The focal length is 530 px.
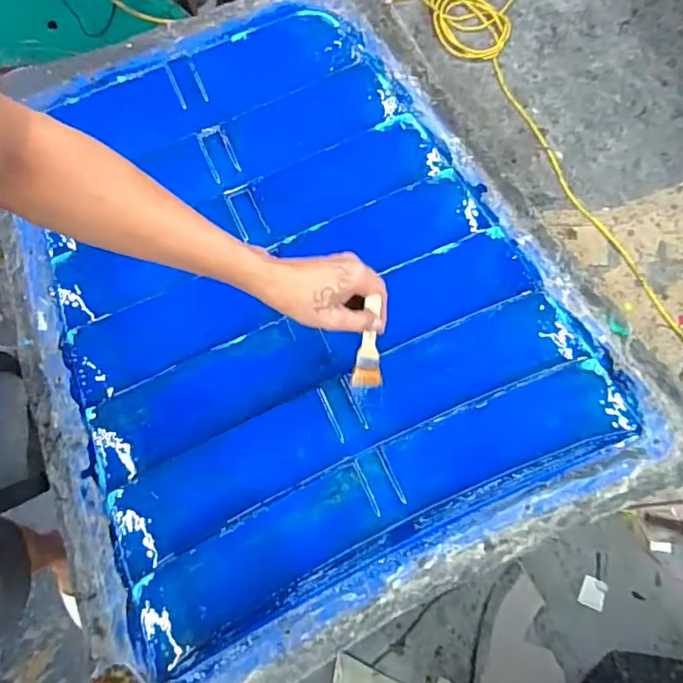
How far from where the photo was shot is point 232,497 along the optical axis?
0.578m

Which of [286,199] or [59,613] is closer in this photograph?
[286,199]

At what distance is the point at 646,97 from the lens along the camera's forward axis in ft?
5.607

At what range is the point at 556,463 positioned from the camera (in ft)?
1.988

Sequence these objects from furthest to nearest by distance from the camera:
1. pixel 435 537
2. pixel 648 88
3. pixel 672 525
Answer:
pixel 648 88, pixel 672 525, pixel 435 537

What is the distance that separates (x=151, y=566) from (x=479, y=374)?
0.414m

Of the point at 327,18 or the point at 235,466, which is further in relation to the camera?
the point at 327,18

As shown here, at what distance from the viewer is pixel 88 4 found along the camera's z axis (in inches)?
41.90

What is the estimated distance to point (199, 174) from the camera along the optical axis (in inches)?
26.48

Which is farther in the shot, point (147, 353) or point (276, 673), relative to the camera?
point (147, 353)

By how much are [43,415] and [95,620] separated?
22.3 centimetres

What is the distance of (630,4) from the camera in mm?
1766

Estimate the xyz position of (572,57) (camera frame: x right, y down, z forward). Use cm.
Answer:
(71.3, -89.6, 170.4)

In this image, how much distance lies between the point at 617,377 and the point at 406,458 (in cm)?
25.2

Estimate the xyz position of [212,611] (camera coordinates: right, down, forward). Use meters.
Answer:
(-0.132, 0.268, 0.533)

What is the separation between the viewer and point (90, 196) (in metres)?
0.388

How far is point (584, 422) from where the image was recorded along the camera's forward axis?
61.8 centimetres

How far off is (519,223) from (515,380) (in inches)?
7.63

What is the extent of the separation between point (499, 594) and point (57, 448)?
1.109 metres

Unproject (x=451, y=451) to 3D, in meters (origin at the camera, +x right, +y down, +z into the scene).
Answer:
(0.120, 0.123, 0.619)

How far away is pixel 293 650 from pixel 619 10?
81.09 inches

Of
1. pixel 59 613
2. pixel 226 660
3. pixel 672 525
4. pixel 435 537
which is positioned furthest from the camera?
pixel 672 525

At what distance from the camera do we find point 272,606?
0.540 metres
